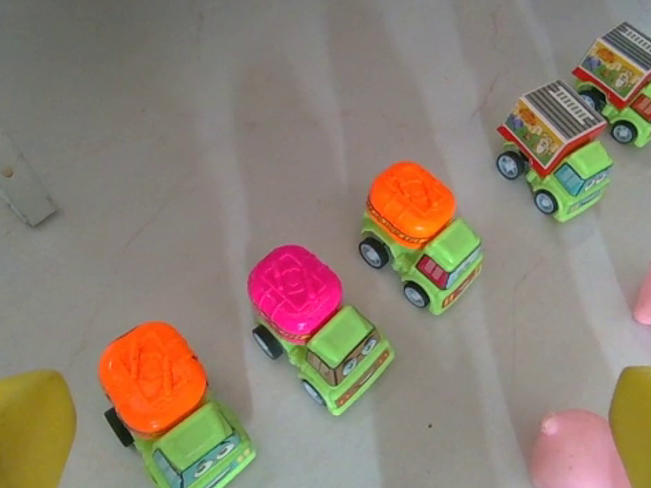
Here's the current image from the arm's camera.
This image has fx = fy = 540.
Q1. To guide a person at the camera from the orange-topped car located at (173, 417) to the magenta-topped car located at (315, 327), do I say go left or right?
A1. right

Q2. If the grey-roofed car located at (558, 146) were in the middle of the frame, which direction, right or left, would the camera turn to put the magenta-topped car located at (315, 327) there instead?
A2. left

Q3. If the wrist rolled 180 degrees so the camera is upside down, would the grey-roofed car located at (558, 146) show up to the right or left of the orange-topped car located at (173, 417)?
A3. left

